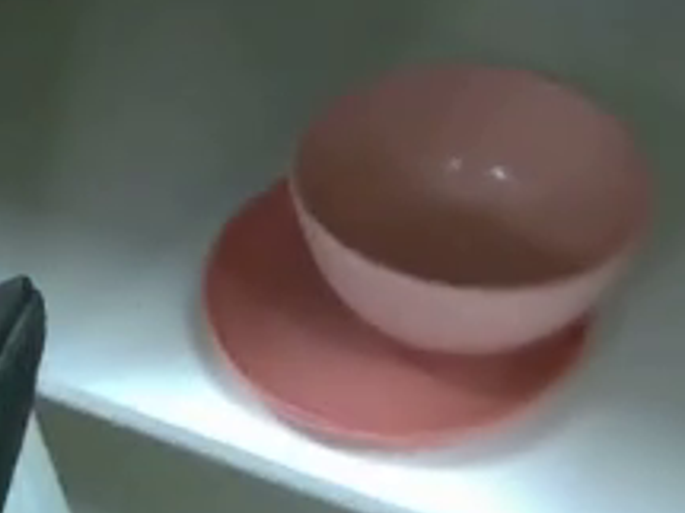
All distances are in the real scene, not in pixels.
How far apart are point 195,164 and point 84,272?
0.08 meters

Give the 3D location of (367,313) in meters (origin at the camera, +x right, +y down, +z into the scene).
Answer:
(0.010, 0.023, 0.406)

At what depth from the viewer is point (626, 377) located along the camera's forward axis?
0.43m

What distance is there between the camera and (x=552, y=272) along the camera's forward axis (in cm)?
43.4

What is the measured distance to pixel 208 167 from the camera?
20.64 inches

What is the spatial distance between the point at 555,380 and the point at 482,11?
0.28 meters

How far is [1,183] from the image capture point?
0.52m

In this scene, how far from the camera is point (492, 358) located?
1.361 ft

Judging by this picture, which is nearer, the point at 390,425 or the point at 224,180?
the point at 390,425

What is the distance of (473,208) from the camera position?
0.47 meters

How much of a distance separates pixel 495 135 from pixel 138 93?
20.4 centimetres

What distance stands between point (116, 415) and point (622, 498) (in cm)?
21.0

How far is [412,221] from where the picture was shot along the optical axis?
18.64 inches

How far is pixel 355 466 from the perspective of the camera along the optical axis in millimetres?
405

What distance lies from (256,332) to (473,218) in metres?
0.11

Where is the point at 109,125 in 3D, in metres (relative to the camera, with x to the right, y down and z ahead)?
(-0.120, -0.066, 0.549)

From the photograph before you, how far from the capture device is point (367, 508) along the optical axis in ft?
1.32

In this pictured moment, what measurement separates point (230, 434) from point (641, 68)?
0.31 meters

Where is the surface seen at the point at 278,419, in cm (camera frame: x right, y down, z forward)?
(-2.6, 6.7, 42.2)
